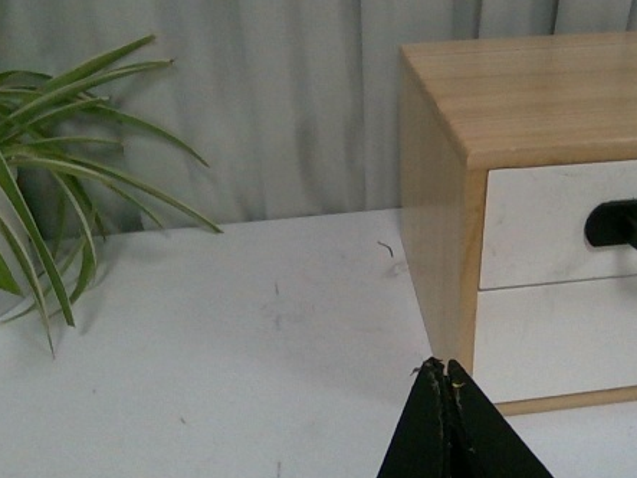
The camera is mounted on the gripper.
What's the straight distance from the spot at pixel (52, 310) over to the spot at pixel (245, 222)?
a: 16.3 centimeters b: 22.9 centimeters
b
Can you estimate how far the spot at pixel (133, 176) is from the spot at pixel (91, 77)?
a: 6.3 centimeters b: 21.5 centimeters c: 11.6 centimeters
c
Report the depth value at the spot at pixel (600, 200).
a: 139.8 centimeters b: 31.2 centimeters c: 66.1 centimeters
b
Please report the distance between the lens and the spot at pixel (133, 176).
a: 126.5 centimeters b: 65.1 centimeters
b
What's the camera-distance offset of the spot at pixel (245, 222) beyond the spot at pixel (501, 22)?
a: 3.2 centimeters b: 6.6 centimeters c: 13.7 centimeters d: 1.5 centimeters
c
